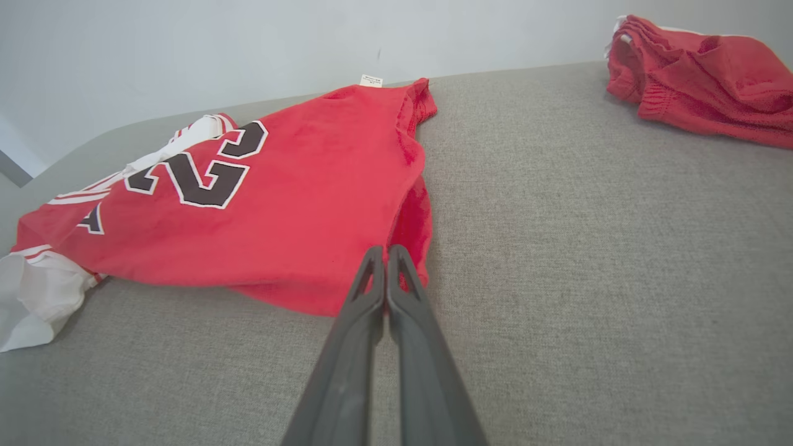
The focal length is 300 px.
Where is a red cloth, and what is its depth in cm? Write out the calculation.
Pixel: (700, 75)
Endpoints: (694, 133), (712, 35)
Apparent size = sqrt((712 - 694)^2 + (133 - 35)^2) = 100 px
Physical size ≈ 6.5 cm
Depth = focal length * physical size / apparent size = 300 * 6.5 / 100 = 19.5 cm
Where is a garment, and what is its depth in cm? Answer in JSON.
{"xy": [279, 198], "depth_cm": 21.7}
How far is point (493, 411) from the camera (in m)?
0.136
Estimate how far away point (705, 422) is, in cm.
11.8
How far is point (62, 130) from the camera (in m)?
0.765
